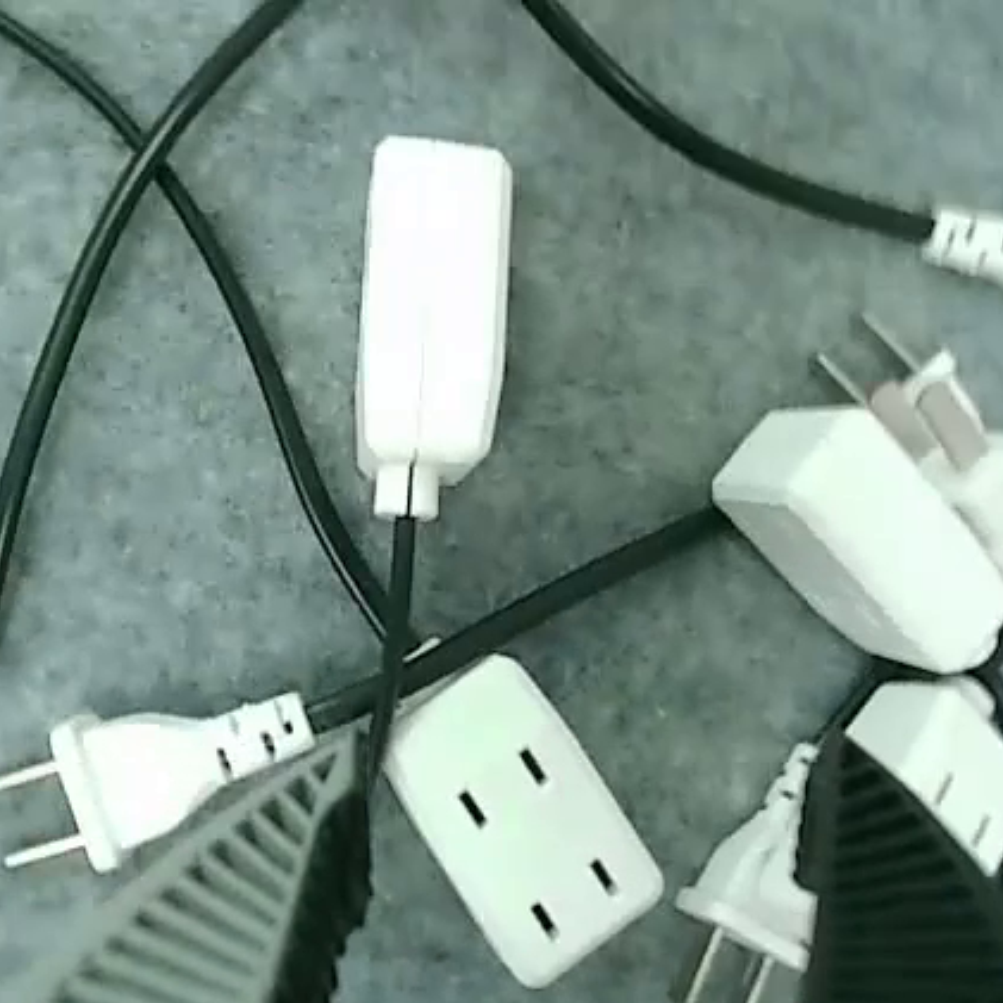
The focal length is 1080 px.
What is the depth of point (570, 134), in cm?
16.2
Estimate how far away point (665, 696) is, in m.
0.183
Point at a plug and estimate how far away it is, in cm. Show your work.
Pixel: (501, 792)
Endpoints: (444, 868), (596, 770)
Size in pixels = √((596 − 444)² + (868 − 770)²) = 181 px
True size ≈ 2.7 cm
Distance = focal length × true size / size in pixels = 1080 × 2.7 / 181 = 16.1 cm
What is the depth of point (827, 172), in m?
0.163
